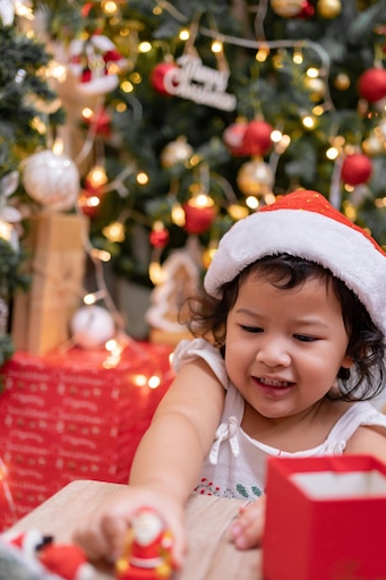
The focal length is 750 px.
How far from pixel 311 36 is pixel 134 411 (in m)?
1.29

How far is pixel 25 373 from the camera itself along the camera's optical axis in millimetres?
1839

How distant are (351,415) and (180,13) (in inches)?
58.3

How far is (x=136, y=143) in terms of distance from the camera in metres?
2.35

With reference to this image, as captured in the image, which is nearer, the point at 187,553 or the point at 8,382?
the point at 187,553

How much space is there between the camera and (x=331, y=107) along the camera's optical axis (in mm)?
2348

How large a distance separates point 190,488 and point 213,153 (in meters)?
1.58

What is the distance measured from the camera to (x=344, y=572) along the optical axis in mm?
525

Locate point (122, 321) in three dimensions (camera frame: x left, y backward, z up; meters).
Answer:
(0.21, -2.23, -0.09)

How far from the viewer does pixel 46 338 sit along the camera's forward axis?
1.96 m

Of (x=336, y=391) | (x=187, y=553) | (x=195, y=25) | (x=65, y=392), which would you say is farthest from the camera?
(x=195, y=25)

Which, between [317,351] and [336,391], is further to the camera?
[336,391]

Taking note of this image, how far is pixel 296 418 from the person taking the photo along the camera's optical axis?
1178 millimetres

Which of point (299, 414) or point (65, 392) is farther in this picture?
point (65, 392)

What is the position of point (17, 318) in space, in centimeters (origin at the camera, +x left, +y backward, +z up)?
(45, -195, -7)

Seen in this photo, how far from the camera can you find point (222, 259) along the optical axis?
3.70ft

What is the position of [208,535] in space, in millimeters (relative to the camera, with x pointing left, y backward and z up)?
(-15, -694, -227)

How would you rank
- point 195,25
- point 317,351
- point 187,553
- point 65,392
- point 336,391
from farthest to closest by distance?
point 195,25
point 65,392
point 336,391
point 317,351
point 187,553

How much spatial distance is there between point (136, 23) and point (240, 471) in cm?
148

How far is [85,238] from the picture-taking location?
2056 mm

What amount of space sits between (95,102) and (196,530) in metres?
1.83

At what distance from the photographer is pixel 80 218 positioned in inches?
81.2

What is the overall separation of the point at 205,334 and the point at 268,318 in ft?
0.97
